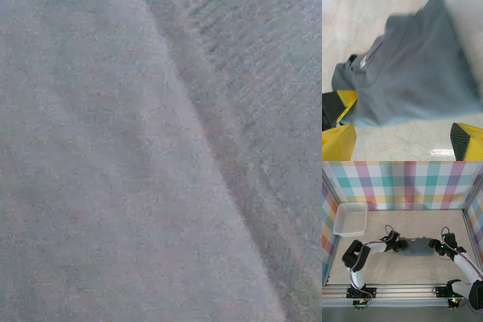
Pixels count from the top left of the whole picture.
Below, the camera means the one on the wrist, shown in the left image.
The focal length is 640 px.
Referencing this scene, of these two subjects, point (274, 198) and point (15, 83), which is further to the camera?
point (274, 198)

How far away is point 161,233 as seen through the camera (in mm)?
80

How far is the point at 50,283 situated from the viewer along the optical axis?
6.9 cm

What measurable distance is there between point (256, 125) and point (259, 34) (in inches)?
0.59

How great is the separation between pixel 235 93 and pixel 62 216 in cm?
3.9

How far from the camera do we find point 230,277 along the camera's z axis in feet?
0.281

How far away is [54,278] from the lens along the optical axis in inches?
2.73

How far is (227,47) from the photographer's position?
9.9 centimetres

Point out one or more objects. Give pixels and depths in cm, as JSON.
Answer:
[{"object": "ribbed collar", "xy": [256, 25], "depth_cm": 10.3}]

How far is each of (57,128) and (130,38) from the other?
0.018m

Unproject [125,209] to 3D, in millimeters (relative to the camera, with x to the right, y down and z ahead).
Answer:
(-4, 6, 77)

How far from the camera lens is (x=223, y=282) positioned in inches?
3.34

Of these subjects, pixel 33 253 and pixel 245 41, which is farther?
pixel 245 41

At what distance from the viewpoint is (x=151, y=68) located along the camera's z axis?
0.086 meters

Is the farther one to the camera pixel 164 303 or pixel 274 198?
pixel 274 198

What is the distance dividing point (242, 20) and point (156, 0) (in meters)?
0.016

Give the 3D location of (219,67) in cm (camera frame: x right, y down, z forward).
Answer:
(0.9, -1.4, 9.7)

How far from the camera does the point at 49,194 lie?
7.1cm
